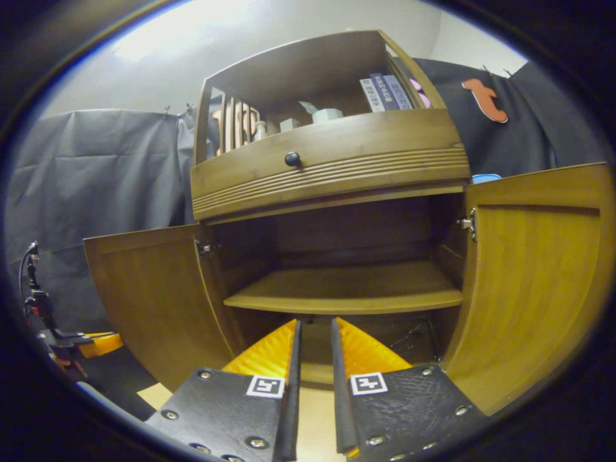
Q1. Check which of the brown wooden double-door shoe cabinet at (328, 160) and the pale inner shelf at (350, 292) is farther from the camera. Tell me briefly.
A1. Looks like the pale inner shelf.

Q2. Check which of the spot at pixel (226, 157) and the spot at pixel (156, 189) is farther from the camera. Tell me briefly.
A2. Looks like the spot at pixel (156, 189).

Q3. Check which of the spot at pixel (337, 142) and the spot at pixel (318, 102) is farther from the camera. Tell me briefly.
A3. Looks like the spot at pixel (318, 102).

Q4. Check which of the spot at pixel (384, 234) and the spot at pixel (281, 224) is farther from the camera. Tell me briefly.
A4. Looks like the spot at pixel (281, 224).

Q5. Is the separation between the spot at pixel (336, 248) and the camera under 1.7 m? True or false?
A5. true

